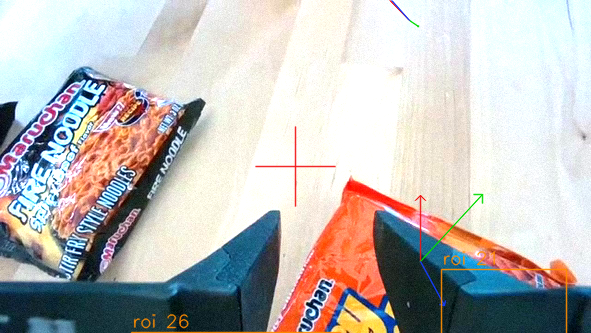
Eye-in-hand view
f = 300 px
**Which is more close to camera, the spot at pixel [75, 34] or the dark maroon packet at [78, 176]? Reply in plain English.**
Looking at the spot at pixel [75, 34] and the dark maroon packet at [78, 176], the camera sits closer to the dark maroon packet at [78, 176].

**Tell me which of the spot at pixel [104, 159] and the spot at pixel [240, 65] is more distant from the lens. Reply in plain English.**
Comparing the spot at pixel [240, 65] and the spot at pixel [104, 159], the more distant object is the spot at pixel [240, 65].

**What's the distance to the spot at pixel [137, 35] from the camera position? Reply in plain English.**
The distance from the camera to the spot at pixel [137, 35] comes out to 287mm.

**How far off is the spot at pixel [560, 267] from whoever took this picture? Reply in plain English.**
The spot at pixel [560, 267] lies at roughly 160mm from the camera.

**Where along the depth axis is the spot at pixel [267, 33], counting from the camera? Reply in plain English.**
The distance from the camera to the spot at pixel [267, 33] comes out to 264mm.

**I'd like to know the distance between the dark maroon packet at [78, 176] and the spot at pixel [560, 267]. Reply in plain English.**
Taking depth into account, the dark maroon packet at [78, 176] and the spot at pixel [560, 267] are 285mm apart.

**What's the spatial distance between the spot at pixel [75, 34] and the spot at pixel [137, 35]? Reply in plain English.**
Going straight from the spot at pixel [75, 34] to the spot at pixel [137, 35] covers 73mm.

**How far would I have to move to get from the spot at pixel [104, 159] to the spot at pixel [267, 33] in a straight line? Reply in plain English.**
As the crow flies, the spot at pixel [104, 159] to the spot at pixel [267, 33] is 166mm.

